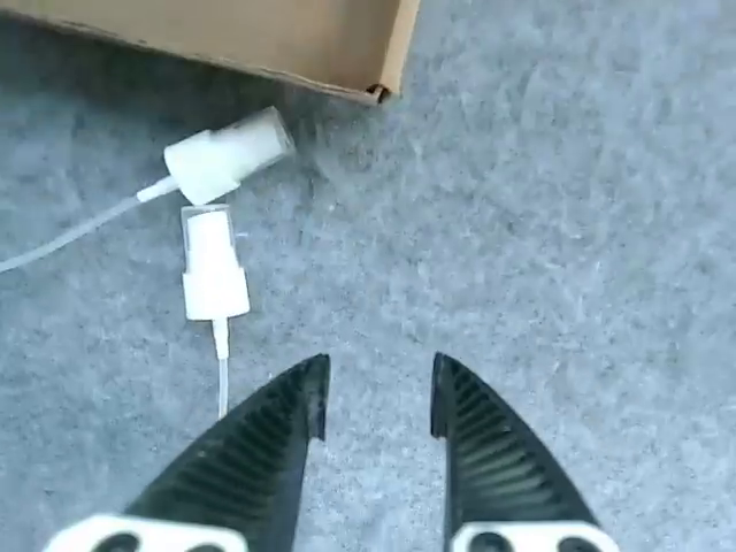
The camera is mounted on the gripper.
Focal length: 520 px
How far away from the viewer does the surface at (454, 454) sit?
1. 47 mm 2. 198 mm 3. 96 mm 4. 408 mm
3
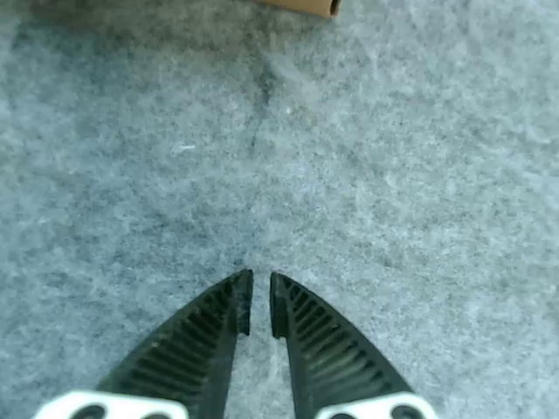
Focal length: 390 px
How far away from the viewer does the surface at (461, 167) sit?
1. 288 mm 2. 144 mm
2
